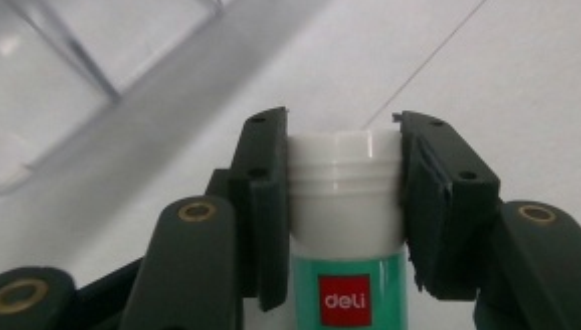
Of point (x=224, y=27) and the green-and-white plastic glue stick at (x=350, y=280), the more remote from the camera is point (x=224, y=27).
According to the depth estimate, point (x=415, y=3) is 15.0cm from the camera.
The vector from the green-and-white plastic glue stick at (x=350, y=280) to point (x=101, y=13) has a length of 10.8cm.
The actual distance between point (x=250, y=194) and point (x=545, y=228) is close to 5.1cm.
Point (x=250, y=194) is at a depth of 7.8cm.
